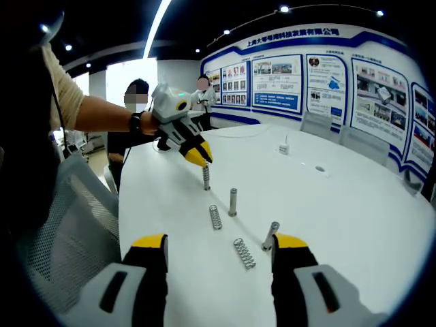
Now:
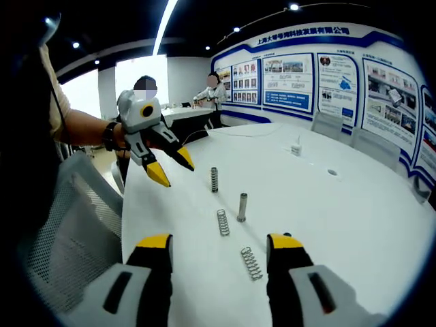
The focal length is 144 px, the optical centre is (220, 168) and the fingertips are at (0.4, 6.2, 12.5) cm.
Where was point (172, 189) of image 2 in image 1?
[165, 188]
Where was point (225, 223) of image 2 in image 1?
[217, 217]
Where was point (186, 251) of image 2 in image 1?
[181, 245]
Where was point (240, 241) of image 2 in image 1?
[232, 234]
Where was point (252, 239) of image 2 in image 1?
[243, 231]
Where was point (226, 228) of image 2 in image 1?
[219, 222]
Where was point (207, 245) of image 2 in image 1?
[201, 239]
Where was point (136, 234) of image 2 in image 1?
[133, 232]
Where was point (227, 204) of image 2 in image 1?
[219, 200]
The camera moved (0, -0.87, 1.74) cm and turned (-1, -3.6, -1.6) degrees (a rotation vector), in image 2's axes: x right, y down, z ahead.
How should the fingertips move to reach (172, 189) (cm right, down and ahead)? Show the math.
In image 1: (165, 188)
Lens distortion: small
Corrected for the turn = (165, 188) rotated by (1, 3.6, 1.6) degrees = (175, 184)
Disparity in y = 184 - 189 = -5 px, too small to triangulate
Depth by eye ≈ 32.9 cm
Right of the camera ≈ -11.6 cm
Down from the camera ≈ 5.1 cm
From the fingertips = (right, down, depth) - fingertips = (-11.6, 5.1, 32.9) - (0.4, 6.2, 12.5) = (-12.0, -1.1, 20.4) cm
Between the fingers? no
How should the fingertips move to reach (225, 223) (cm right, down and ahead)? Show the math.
In image 1: (217, 217)
Lens distortion: small
Corrected for the turn = (217, 217) rotated by (1, 3.6, 1.6) degrees = (225, 214)
Disparity in y = 214 - 223 = -9 px, too small to triangulate
Depth by eye ≈ 23.2 cm
Right of the camera ≈ 0.8 cm
Down from the camera ≈ 9.3 cm
From the fingertips = (right, down, depth) - fingertips = (0.8, 9.3, 23.2) - (0.4, 6.2, 12.5) = (0.4, 3.1, 10.7) cm
Between the fingers? no
